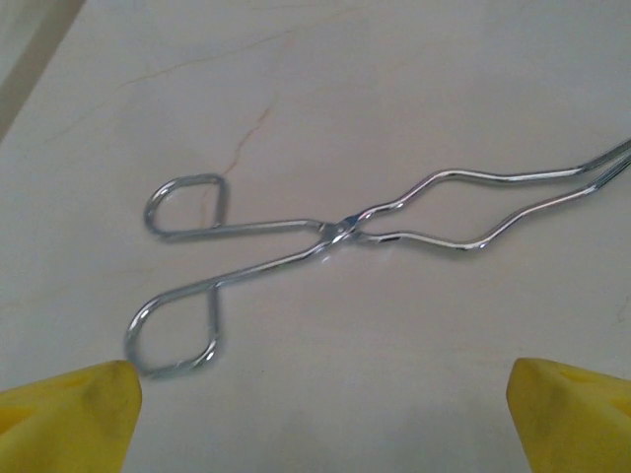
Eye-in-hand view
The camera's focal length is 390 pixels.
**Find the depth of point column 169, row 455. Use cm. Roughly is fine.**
15 centimeters

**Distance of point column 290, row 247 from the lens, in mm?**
180 millimeters

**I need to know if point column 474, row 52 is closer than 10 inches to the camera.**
yes

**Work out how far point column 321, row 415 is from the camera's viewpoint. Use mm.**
145 millimeters

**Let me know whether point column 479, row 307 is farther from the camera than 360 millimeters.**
no

